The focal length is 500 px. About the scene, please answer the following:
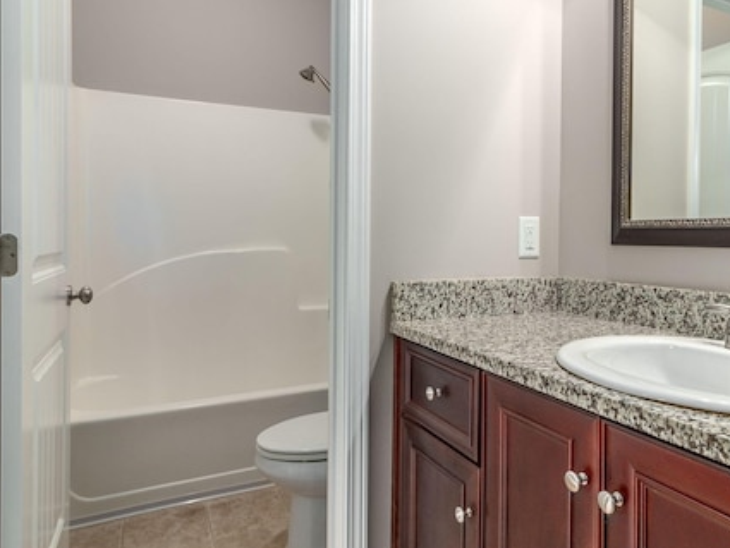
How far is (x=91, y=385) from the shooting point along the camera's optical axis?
242cm

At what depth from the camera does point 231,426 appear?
2.28 m

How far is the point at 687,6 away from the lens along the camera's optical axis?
1.16 meters

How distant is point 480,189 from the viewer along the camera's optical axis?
1.40 meters

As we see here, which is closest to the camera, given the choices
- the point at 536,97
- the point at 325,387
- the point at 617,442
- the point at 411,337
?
the point at 617,442

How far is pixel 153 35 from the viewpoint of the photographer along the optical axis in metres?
2.45

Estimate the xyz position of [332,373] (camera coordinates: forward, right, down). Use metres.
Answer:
(1.32, -0.08, 0.26)

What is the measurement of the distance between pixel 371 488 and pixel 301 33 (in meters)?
2.40

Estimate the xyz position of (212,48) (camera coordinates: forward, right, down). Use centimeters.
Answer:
(257, -79, -117)

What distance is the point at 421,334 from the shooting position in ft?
3.82

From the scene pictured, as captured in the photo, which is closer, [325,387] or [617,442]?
[617,442]

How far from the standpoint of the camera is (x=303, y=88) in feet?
9.13

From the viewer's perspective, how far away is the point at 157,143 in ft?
8.17

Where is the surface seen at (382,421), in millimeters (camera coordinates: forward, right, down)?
(1343, 48, 390)

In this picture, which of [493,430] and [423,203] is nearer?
[493,430]

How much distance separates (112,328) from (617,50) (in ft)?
7.80

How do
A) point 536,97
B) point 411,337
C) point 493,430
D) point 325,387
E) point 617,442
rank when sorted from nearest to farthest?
1. point 617,442
2. point 493,430
3. point 411,337
4. point 536,97
5. point 325,387

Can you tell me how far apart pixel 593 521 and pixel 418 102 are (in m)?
1.02

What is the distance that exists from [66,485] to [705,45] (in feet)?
7.18

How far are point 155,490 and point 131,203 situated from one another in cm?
131

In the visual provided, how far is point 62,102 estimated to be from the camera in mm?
1512

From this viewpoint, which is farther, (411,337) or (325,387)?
(325,387)

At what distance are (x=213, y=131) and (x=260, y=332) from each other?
1.10 m
